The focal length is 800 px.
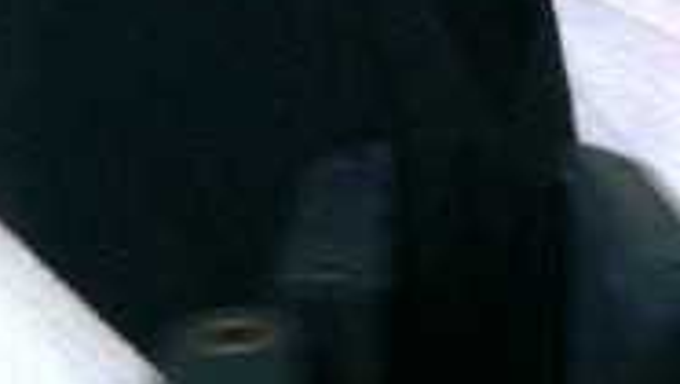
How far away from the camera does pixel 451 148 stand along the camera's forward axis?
0.10 m

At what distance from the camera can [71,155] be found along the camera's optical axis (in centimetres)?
12.8

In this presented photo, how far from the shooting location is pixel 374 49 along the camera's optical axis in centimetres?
11.4

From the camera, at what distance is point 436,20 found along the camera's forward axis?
0.357ft

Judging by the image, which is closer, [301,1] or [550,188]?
[550,188]

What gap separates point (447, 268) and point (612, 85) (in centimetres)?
4.1

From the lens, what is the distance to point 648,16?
0.12 meters

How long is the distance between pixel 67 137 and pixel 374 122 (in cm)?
5.1

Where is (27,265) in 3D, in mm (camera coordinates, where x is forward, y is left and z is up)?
(131, 49, -11)

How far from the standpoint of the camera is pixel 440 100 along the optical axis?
104 millimetres

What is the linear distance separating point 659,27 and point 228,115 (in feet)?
0.22

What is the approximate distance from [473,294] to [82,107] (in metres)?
0.07

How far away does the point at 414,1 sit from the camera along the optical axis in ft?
0.36

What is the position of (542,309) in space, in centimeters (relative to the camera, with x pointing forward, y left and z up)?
(9.5, -2.5, -1.4)

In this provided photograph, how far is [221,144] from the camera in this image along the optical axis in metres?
0.12

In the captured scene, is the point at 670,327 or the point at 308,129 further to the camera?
the point at 308,129
